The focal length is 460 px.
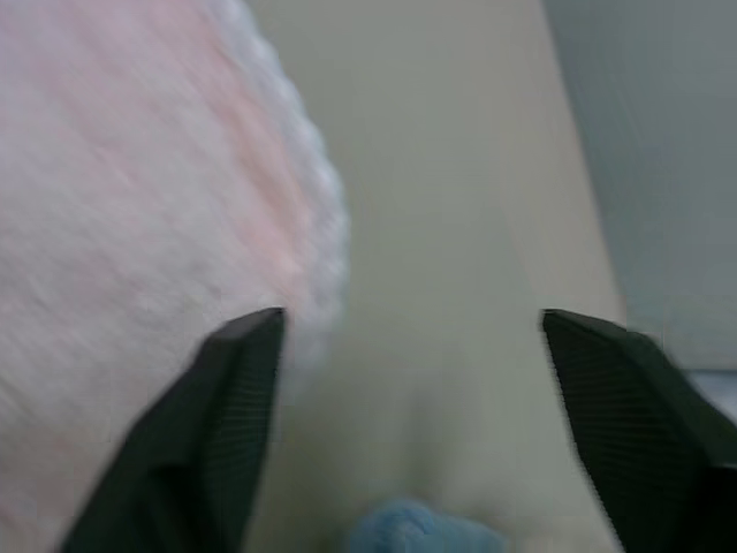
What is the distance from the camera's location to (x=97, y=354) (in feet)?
0.270

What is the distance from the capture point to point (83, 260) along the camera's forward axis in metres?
0.082

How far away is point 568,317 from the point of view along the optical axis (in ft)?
0.307

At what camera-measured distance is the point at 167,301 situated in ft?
0.300

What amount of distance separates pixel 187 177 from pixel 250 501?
0.067 m

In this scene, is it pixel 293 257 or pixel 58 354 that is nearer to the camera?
pixel 58 354

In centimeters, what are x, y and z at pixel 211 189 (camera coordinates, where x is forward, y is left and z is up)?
(10.3, 3.4, 2.0)

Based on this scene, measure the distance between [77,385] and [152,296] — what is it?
20 mm

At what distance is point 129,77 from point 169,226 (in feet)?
0.105

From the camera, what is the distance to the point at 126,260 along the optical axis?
0.286 feet

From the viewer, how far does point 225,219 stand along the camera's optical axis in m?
0.104

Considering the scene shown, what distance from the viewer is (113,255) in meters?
0.086

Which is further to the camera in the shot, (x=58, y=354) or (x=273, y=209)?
(x=273, y=209)

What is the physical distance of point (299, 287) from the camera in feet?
0.375

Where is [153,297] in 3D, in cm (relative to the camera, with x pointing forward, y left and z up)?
(9.0, 4.1, -0.4)

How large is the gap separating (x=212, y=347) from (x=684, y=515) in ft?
0.240
